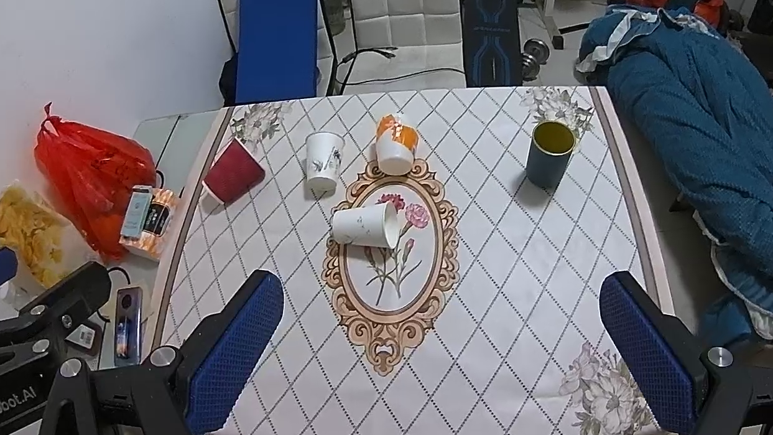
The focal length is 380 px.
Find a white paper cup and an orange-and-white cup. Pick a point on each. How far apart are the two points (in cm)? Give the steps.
White paper cup: pixel (364, 227), depth ≈ 53.7 cm
Orange-and-white cup: pixel (395, 143), depth ≈ 62.1 cm
Difference across the image ≈ 12.9 cm
Depth difference = 62.1 - 53.7 = 8.4 cm
Distance = √(difference across the image² + depth difference²) = √(12.9² + 8.4²) = 15.4 cm
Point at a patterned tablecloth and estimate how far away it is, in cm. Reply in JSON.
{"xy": [506, 302], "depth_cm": 51.9}
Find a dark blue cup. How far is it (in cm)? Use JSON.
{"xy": [550, 154], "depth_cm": 55.2}
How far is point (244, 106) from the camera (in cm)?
79.0
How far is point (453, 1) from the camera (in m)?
1.246
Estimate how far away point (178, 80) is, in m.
0.963
